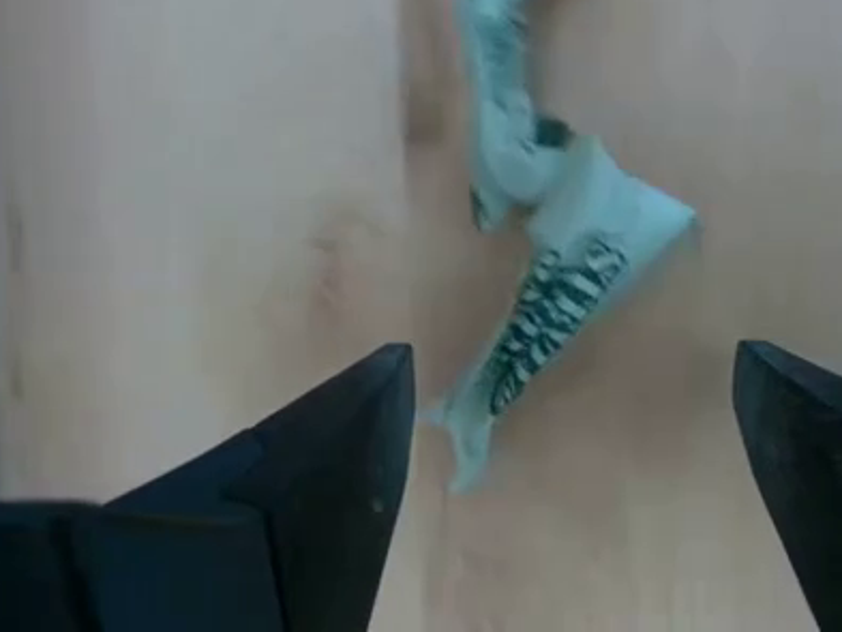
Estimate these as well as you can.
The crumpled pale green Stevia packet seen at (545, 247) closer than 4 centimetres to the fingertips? Yes.
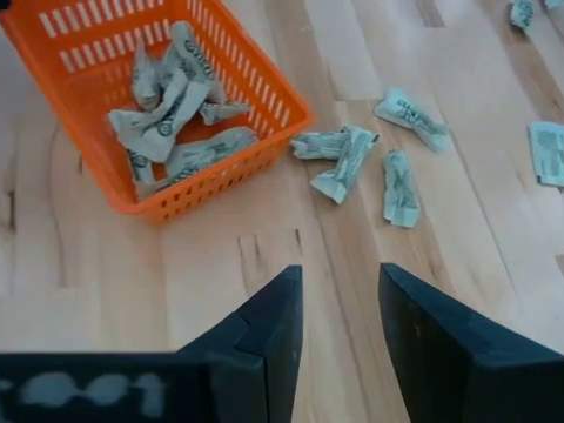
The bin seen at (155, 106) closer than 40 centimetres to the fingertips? Yes.
